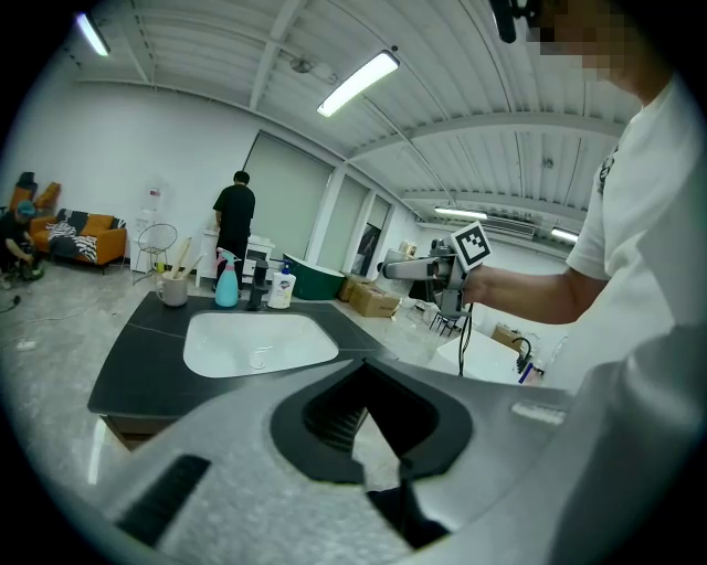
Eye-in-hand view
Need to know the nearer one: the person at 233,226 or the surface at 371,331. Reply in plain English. Of the person at 233,226 and the surface at 371,331, the camera is closer to the person at 233,226.
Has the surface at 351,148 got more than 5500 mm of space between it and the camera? No
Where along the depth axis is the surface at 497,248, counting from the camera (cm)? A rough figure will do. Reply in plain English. The surface at 497,248 sits 335 cm from the camera.
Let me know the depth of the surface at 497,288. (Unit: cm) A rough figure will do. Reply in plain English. From the viewpoint of this photo, the surface at 497,288 is 25 cm away.
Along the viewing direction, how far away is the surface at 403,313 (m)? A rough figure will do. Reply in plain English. Measured from the camera, the surface at 403,313 is 3.92 m away.
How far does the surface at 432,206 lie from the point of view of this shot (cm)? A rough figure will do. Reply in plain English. The surface at 432,206 sits 401 cm from the camera.
